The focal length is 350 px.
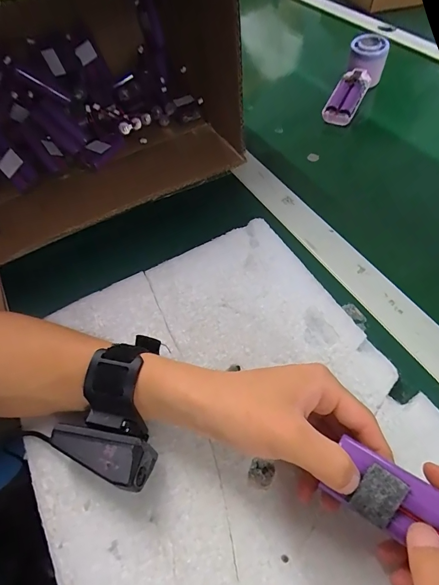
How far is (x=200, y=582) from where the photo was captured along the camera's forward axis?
21.5 cm

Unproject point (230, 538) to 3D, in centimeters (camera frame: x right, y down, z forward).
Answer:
(0.7, 15.9, 22.8)

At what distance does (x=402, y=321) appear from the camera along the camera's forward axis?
31.9 centimetres

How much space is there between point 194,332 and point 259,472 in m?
0.123

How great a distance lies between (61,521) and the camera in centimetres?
23.8

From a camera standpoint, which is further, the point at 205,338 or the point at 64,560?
the point at 205,338

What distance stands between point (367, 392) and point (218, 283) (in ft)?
0.524

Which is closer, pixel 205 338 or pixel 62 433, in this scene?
pixel 62 433

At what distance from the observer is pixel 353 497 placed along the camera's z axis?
0.197m

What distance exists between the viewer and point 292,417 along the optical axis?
0.191m

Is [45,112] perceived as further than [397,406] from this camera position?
Yes

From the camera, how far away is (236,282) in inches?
13.39

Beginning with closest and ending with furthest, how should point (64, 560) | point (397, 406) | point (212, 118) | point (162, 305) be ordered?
1. point (64, 560)
2. point (397, 406)
3. point (162, 305)
4. point (212, 118)

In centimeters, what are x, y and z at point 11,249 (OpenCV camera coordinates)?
(-22.9, -4.7, 38.5)

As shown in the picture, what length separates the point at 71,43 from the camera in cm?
48.9

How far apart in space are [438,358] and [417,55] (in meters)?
0.532

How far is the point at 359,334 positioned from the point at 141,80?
0.471 meters

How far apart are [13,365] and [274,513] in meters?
0.208

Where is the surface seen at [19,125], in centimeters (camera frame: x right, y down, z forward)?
(-24.9, -20.8, 43.7)

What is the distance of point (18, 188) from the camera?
1.427 ft

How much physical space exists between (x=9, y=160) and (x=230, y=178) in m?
0.263

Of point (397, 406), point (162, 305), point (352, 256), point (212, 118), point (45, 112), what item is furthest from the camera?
point (212, 118)

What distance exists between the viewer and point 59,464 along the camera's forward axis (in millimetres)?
260
